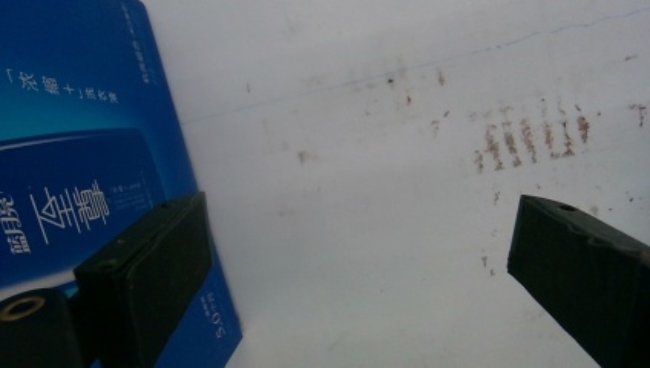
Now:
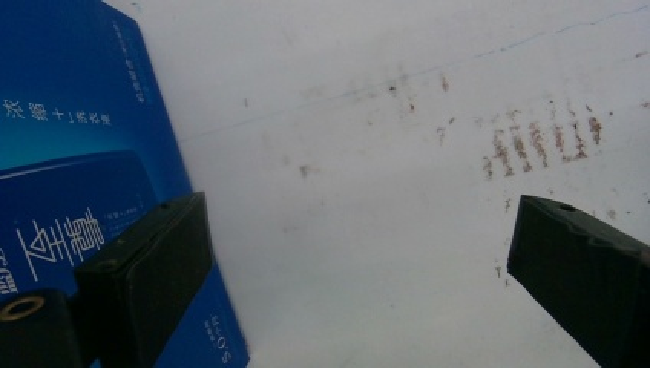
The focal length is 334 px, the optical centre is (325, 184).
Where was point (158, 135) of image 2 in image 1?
[162, 116]
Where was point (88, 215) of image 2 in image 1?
[94, 187]
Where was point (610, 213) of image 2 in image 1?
[593, 210]
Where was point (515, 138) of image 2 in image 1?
[507, 134]
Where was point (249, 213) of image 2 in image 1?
[247, 196]
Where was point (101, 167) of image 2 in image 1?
[108, 143]
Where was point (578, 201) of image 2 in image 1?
[565, 198]
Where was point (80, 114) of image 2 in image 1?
[89, 90]
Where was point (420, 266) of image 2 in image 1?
[410, 253]
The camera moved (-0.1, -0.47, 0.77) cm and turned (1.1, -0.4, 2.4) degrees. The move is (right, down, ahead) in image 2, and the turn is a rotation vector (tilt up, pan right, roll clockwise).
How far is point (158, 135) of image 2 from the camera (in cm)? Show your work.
Match in image 1: (162, 116)
Lens distortion: small
Without the rotation = (162, 116) rotated by (-1.1, 0.4, -2.4) degrees = (163, 130)
Shift in x = 163 - 158 = 5 px, too small to triangulate
Depth by eye ≈ 20.5 cm
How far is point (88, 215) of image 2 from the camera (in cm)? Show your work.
Match in image 1: (94, 187)
Lens distortion: small
Without the rotation = (94, 187) rotated by (-1.1, 0.4, -2.4) degrees = (98, 203)
Shift in y = 203 - 215 = -12 px
Pixels from centre = 203 - 184 = 19 px
Depth = (focal length * move down - pixels from centre * move ahead) / shift = (334 * (-0.47) - 19 * 0.77) / (-12) = (-156.98 - 14.63) / (-12) = -171.61 / (-12) = 14.3 cm
